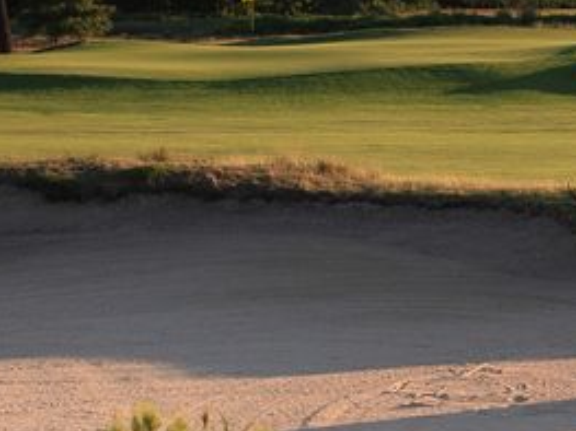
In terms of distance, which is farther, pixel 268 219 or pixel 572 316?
pixel 268 219

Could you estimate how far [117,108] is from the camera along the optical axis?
1475 inches

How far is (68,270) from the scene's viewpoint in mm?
19267

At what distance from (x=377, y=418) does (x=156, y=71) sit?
31385 millimetres

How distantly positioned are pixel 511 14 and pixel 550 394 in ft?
182

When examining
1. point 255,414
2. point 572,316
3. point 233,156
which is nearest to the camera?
point 255,414

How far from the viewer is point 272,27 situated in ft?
223

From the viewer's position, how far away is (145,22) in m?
75.2

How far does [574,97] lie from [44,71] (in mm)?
14222

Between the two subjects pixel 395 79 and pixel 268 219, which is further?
pixel 395 79

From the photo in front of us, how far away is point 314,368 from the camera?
14583 mm

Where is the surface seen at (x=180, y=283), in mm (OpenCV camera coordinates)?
(-1216, 770, 18314)

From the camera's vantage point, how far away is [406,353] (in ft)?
49.1

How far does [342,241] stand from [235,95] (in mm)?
20164

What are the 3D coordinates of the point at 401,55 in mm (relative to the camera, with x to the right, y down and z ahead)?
(3366, -4742, 46511)

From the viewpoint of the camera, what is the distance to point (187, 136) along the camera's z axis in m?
30.4

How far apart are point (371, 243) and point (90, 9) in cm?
4647

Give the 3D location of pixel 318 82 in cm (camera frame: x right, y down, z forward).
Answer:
(78, -343, 4044)

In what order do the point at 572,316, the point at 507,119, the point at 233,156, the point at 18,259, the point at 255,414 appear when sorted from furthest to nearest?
the point at 507,119 → the point at 233,156 → the point at 18,259 → the point at 572,316 → the point at 255,414

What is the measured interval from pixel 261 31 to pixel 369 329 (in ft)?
172

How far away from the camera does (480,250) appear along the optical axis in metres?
18.6

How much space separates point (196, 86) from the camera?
133 ft

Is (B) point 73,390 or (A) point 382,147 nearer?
(B) point 73,390
